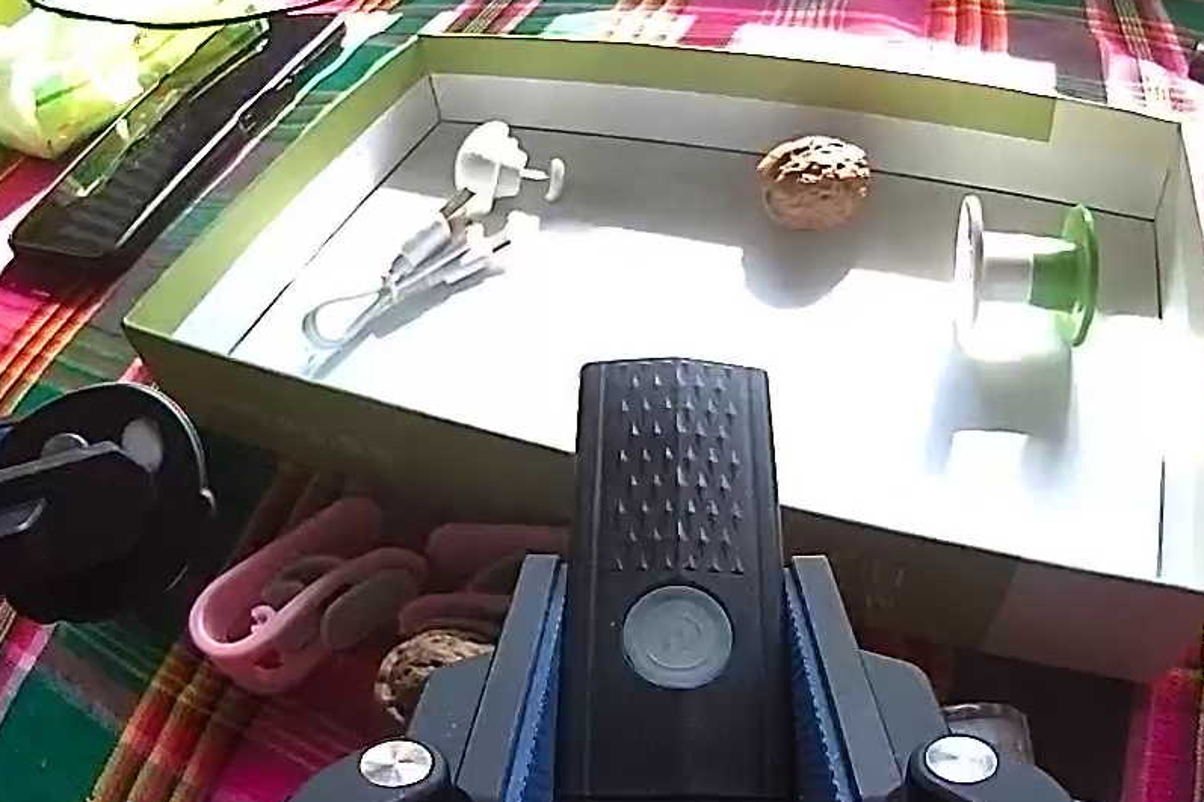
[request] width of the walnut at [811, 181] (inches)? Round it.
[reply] 1 inch
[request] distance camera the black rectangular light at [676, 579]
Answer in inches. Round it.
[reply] 4 inches
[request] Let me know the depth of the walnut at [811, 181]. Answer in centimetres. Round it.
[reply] 23 centimetres
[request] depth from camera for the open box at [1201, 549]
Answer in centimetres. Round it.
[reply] 14 centimetres
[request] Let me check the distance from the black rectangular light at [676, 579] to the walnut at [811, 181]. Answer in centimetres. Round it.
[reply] 15 centimetres
